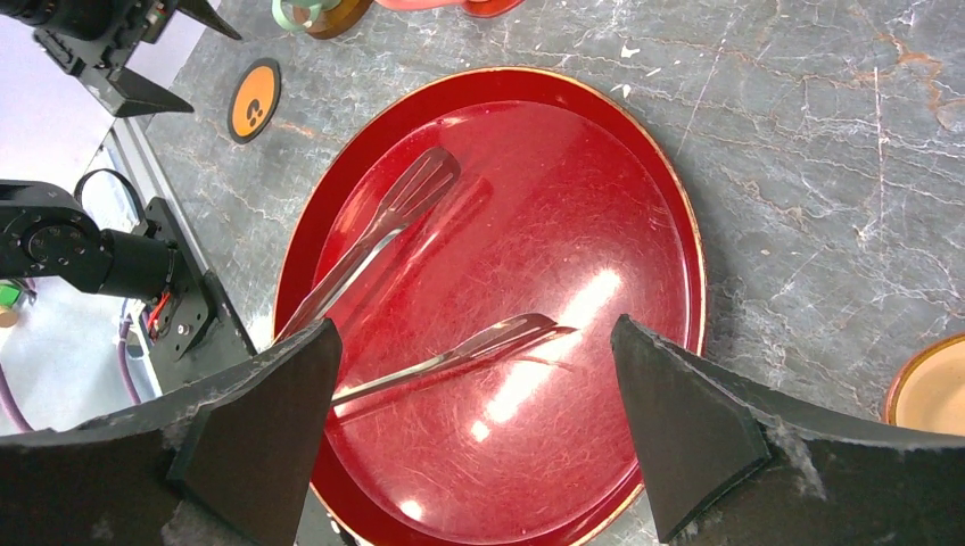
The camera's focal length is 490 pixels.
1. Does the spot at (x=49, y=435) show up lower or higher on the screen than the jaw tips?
In the camera image, the spot at (x=49, y=435) appears lower than the jaw tips.
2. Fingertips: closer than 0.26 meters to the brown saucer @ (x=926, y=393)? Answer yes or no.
Yes
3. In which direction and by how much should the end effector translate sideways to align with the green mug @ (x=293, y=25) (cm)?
Taken left-right from the claw, the green mug @ (x=293, y=25) is located 16.8 centimeters to the left.
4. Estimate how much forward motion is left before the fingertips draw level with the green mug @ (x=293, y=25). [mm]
Ignoring sideways offset, the green mug @ (x=293, y=25) is ahead of the fingertips along the gripper's axis by 372 millimeters.
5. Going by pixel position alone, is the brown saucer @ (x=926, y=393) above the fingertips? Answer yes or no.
No.
